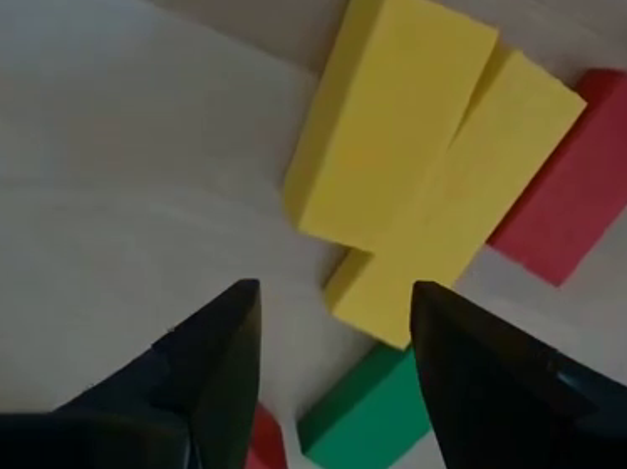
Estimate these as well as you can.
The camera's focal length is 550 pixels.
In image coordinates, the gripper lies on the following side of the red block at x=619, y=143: left.
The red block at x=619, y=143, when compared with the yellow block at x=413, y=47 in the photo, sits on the right.
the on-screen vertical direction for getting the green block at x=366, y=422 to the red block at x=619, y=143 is up
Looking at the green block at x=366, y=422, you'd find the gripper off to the left in this shot.
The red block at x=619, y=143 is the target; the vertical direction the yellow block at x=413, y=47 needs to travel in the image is down.
